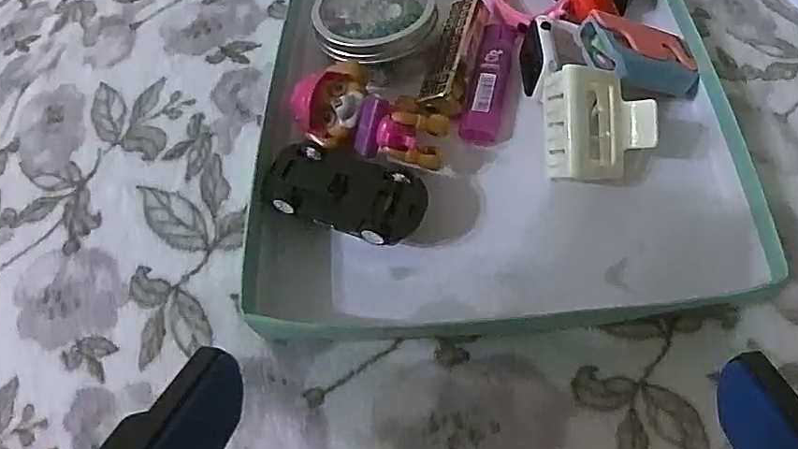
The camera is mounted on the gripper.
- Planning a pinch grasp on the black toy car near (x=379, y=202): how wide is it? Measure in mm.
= 34
